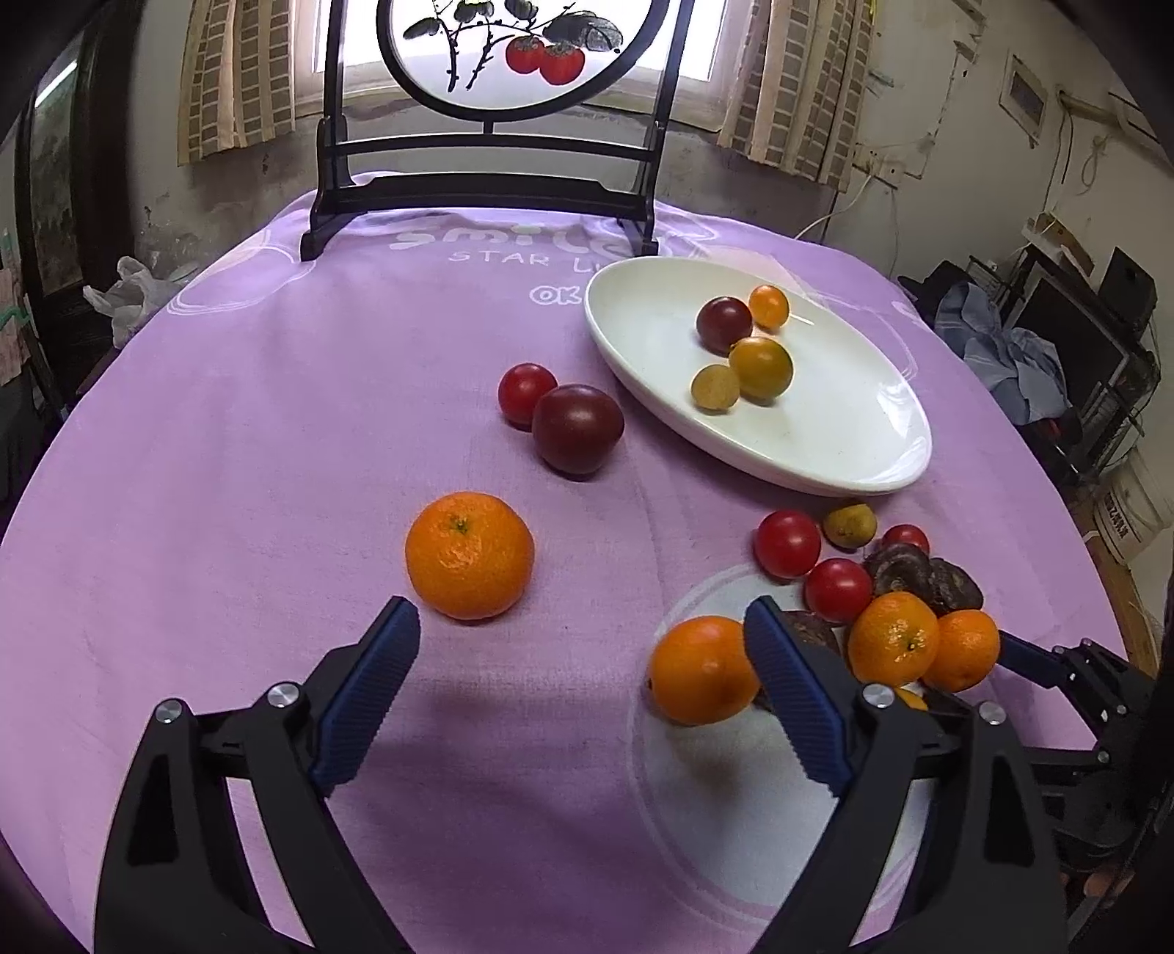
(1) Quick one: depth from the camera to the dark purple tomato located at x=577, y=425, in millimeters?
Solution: The dark purple tomato located at x=577, y=425 sits about 193 millimeters away.
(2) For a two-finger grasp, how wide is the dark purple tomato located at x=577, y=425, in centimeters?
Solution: I'd estimate 3.8 centimeters.
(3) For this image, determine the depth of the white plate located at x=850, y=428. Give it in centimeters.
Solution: The depth is 26.7 centimeters.
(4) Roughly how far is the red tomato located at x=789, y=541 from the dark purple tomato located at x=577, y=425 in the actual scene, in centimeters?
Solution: About 10.4 centimeters.
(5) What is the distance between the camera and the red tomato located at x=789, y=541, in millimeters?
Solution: Close to 175 millimeters.
